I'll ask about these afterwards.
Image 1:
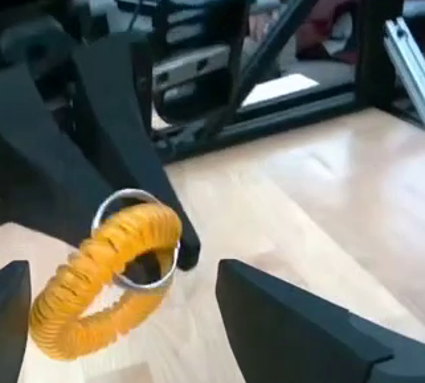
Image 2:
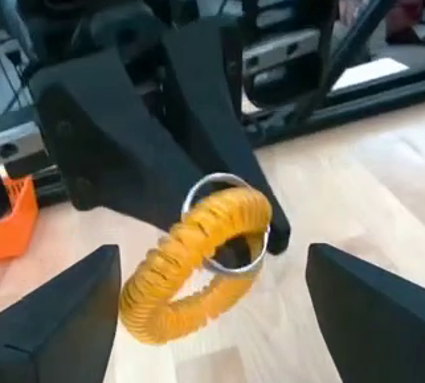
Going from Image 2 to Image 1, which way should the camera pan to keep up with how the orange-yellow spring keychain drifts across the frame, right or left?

left

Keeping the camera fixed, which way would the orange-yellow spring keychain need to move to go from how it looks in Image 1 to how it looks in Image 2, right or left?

right

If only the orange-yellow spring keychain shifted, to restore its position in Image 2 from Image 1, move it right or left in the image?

right

